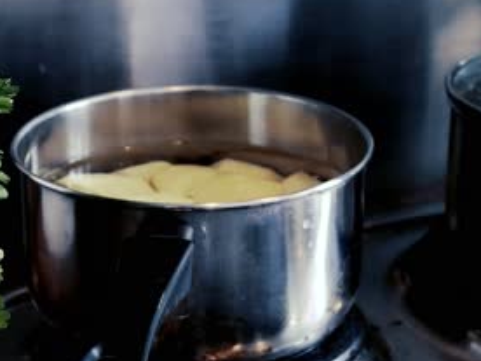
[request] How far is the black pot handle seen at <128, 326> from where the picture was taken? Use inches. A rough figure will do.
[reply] 31 inches
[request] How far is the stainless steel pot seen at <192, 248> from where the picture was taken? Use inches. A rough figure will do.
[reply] 32 inches
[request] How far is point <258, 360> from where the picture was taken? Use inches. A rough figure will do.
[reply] 34 inches
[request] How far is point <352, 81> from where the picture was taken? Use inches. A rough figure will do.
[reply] 43 inches
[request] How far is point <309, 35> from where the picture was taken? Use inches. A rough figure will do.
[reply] 42 inches
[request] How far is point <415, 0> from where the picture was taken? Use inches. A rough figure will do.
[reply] 43 inches
